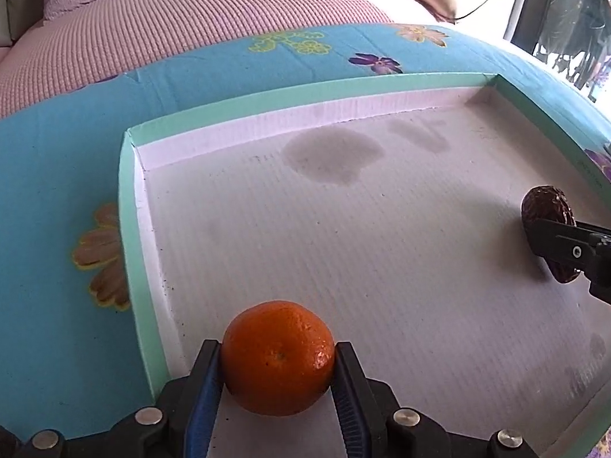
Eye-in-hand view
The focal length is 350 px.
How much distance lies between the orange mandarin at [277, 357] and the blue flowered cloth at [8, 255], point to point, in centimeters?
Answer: approx. 17.4 centimeters
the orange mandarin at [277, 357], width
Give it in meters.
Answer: approx. 0.036 meters
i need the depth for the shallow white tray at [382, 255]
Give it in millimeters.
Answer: approx. 162 millimeters
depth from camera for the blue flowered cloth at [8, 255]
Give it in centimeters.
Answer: approx. 16.8 centimeters
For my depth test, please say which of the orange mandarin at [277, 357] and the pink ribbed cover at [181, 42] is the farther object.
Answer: the pink ribbed cover
